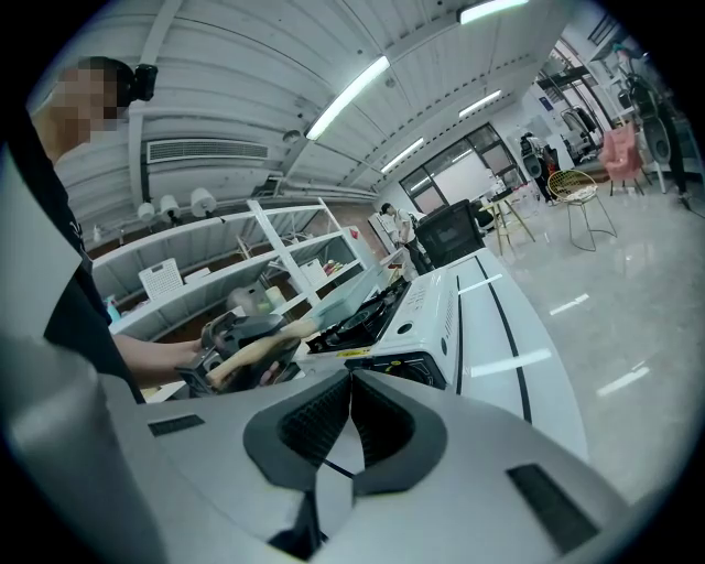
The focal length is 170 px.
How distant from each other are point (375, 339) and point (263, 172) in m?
2.27

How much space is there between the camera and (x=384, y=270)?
2.72 meters

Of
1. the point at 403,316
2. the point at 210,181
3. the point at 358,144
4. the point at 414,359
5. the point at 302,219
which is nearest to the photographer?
the point at 414,359

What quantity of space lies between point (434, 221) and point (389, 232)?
10.257ft

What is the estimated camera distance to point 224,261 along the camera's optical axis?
4.856 ft

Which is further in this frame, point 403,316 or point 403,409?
point 403,316

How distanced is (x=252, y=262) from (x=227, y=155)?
1210mm

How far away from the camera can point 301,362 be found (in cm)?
36.4

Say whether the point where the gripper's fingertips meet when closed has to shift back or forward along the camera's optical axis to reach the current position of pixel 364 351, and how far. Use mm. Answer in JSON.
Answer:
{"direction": "forward", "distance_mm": 126}

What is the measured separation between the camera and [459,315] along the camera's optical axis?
11.85 inches

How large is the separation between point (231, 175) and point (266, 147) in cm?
50.3

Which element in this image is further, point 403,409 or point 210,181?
point 210,181

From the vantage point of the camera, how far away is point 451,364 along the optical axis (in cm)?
17.9

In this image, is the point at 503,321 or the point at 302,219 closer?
the point at 503,321

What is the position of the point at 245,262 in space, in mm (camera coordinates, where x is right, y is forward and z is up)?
(-740, 1025, 149)

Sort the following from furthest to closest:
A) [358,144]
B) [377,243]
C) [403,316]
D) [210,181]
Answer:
[377,243] > [358,144] > [210,181] > [403,316]

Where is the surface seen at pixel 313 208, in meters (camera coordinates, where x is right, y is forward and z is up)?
(-0.464, 1.840, 0.895)

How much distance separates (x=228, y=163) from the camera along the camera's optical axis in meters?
1.26

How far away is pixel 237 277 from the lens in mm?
1168

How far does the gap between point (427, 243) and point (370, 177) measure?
4.12 m

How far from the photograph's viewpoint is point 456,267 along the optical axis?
529mm

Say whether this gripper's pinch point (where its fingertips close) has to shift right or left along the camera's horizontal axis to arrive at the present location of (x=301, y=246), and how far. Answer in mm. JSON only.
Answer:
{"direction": "left", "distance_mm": 468}

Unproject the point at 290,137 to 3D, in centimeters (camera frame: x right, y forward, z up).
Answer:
(-64.8, 133.5, 153.2)

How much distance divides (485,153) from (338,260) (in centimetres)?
497.1

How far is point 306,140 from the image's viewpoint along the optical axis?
1.74 metres

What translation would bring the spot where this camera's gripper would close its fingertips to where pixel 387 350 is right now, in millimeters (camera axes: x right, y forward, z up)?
(50, 89, -29)

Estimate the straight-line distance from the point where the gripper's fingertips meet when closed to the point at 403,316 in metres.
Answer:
0.17
